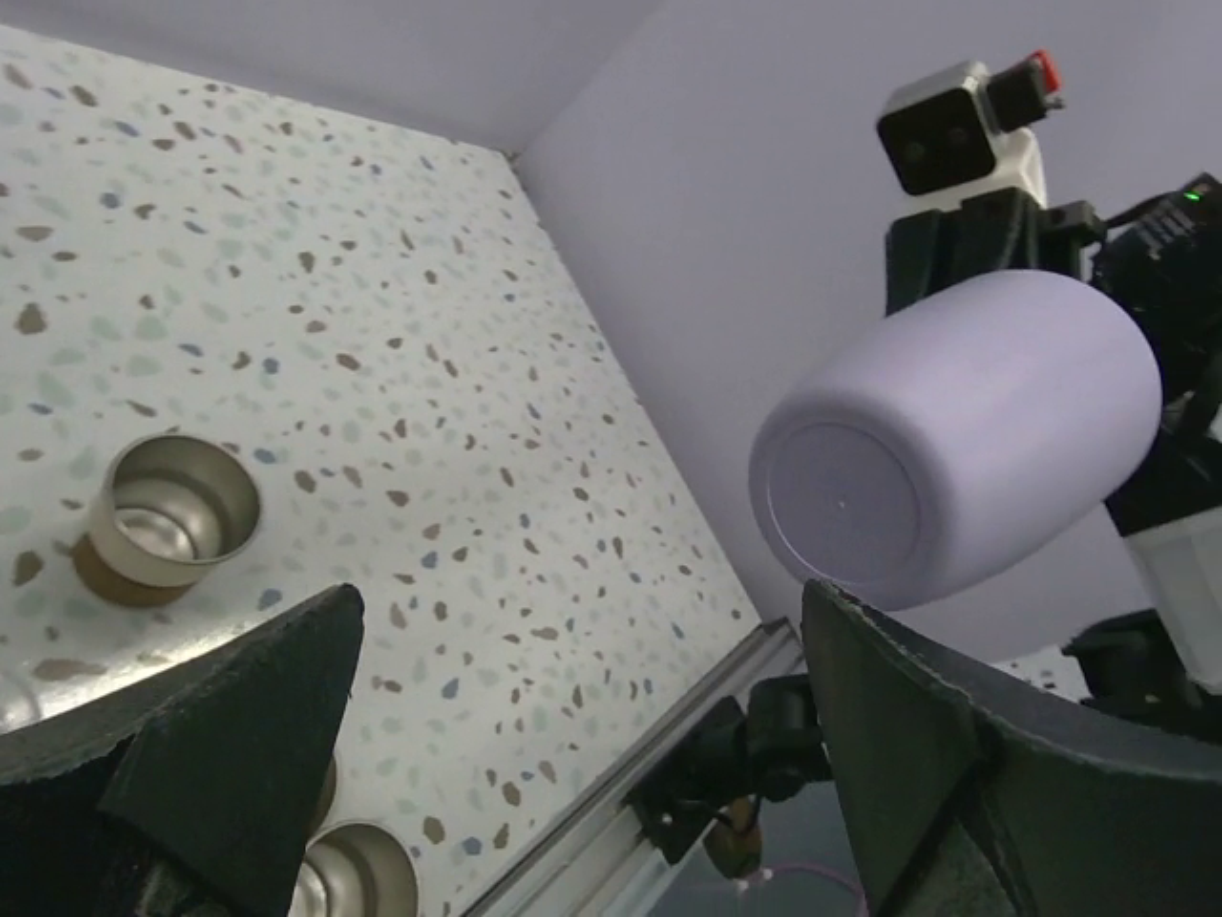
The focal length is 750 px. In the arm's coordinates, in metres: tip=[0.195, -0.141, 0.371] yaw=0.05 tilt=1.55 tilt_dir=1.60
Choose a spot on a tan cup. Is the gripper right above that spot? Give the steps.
Tan cup: at (176, 507)
Where the gripper would land: (61, 875)
Gap right in the picture ~ -0.026 m (measured parallel to the ground, though from here the point appears right of the landing spot)
Gap up in the picture ~ 0.189 m
Picture right, in the arm's axes = (cos(yaw), sin(yaw)) = (cos(0.05), sin(0.05)) = (0.999, 0.050)
Picture up, in the arm's axes = (-sin(yaw), cos(yaw)) = (-0.050, 0.999)
Move = gap right * picture right + gap up * picture up = -0.026 * (0.999, 0.050) + 0.189 * (-0.050, 0.999) = (-0.035, 0.188) m
Target = tip + move = (0.195, -0.141) + (-0.035, 0.188) = (0.160, 0.047) m
Length of the move = sqrt((-0.035)**2 + 0.188**2) = 0.191 m
Lined up (within 0.02 m)? 0.191 >= 0.02, so no
